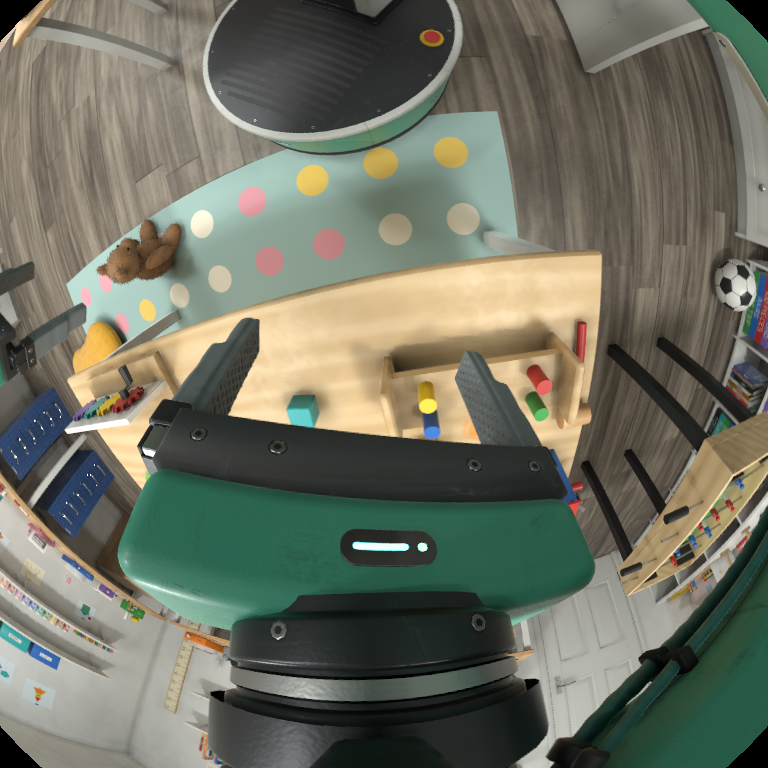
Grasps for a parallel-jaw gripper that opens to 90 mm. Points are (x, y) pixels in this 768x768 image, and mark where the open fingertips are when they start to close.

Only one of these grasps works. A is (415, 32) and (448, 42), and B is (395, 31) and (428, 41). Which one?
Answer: A

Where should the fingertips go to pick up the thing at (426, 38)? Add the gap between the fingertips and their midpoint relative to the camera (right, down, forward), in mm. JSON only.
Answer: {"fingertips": [[417, 32], [445, 43]], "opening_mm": 62, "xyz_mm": [94, -687, 329]}

